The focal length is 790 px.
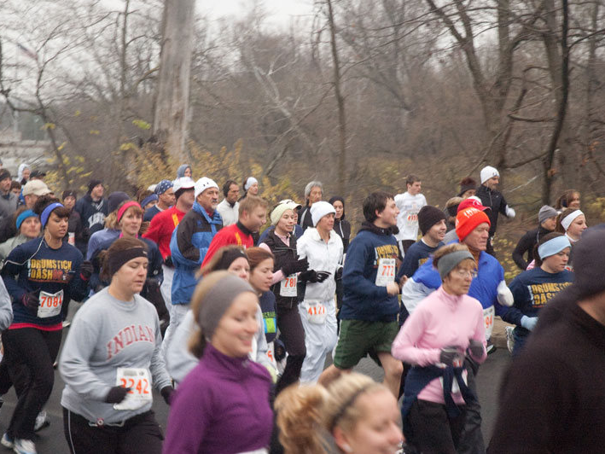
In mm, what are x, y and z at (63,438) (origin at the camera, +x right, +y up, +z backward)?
(-1968, -1740, -6495)

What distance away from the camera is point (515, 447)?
8.19 feet

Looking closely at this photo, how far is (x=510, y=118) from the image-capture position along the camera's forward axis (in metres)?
14.6

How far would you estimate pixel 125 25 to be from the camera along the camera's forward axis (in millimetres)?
22497

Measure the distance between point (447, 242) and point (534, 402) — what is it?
215 inches

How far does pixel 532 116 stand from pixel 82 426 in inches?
587

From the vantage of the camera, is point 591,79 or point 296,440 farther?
point 591,79

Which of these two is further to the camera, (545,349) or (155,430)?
(155,430)

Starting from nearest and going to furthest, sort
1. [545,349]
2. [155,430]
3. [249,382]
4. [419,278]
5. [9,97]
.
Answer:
[545,349]
[249,382]
[155,430]
[419,278]
[9,97]

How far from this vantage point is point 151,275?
7683 millimetres

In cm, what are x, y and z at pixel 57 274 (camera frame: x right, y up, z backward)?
(-195, -38, -629)

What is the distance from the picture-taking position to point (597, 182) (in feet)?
52.3

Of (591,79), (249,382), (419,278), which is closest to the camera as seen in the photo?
(249,382)

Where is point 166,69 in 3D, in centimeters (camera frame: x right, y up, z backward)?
(-294, 341, -1709)

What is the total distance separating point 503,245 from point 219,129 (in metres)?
13.5

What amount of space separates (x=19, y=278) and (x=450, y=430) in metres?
3.58

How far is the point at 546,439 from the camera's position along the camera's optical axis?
248cm

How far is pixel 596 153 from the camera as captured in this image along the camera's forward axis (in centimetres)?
1579

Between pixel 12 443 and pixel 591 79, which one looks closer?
pixel 12 443

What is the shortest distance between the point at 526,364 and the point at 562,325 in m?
0.19

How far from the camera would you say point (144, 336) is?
4.41 meters

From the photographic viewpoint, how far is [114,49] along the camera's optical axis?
2567 cm

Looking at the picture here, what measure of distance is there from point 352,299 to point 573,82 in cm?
1234
